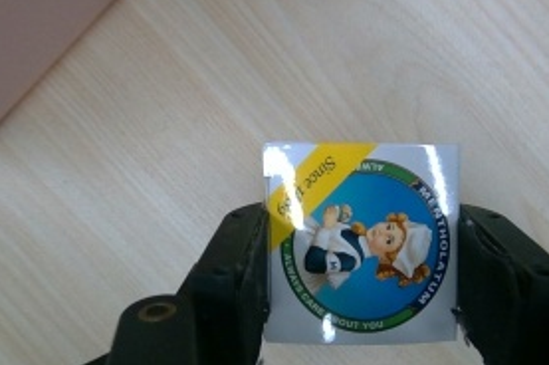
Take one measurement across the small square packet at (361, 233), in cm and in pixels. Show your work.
Physical span ≈ 4.5 cm
Edges: (361, 143), (361, 342)
Span in the image = 342 − 143 = 199 px
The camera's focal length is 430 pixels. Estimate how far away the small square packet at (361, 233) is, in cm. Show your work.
Distance = focal length × physical span ÷ span in the image = 430 × 4.5 ÷ 199 = 9.7 cm
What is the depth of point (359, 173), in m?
0.098
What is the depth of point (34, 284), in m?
0.191
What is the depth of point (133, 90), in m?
0.185
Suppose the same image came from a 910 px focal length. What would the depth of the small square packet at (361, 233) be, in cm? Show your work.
Distance = focal length × physical span ÷ span in the image = 910 × 4.5 ÷ 199 = 20.6 cm
